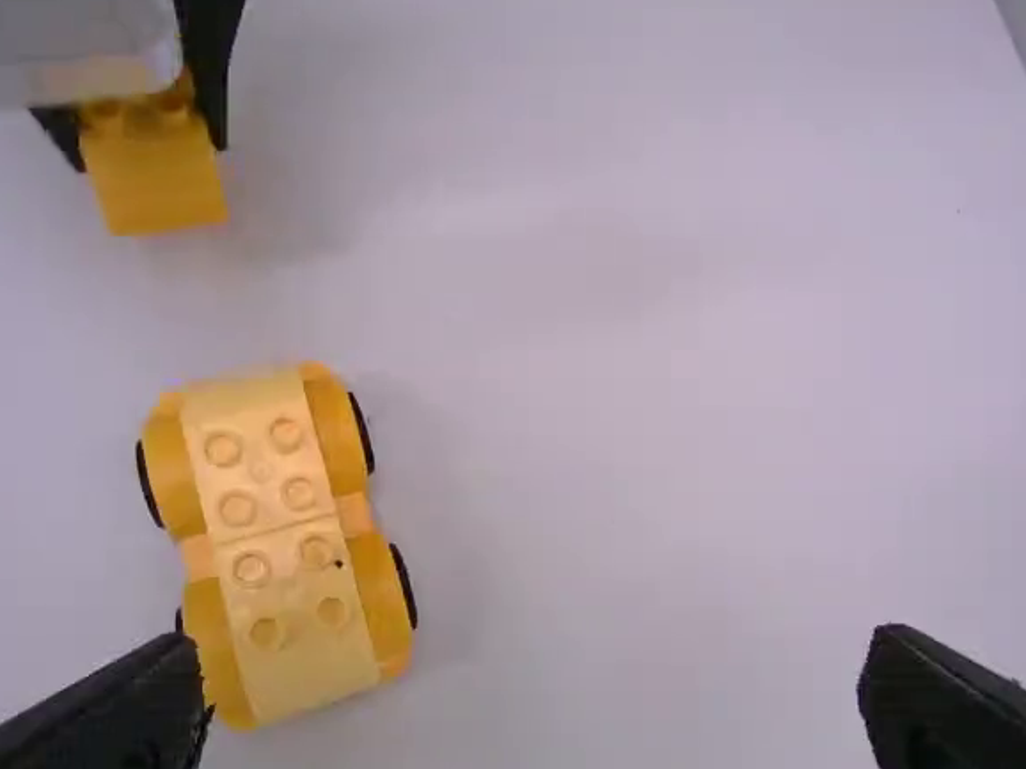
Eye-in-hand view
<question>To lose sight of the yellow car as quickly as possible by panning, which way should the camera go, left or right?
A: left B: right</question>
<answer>B</answer>
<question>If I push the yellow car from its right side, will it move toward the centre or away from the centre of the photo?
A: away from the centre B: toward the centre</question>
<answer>A</answer>
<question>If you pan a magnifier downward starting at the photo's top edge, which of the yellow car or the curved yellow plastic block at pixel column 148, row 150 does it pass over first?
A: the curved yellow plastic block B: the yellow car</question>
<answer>A</answer>
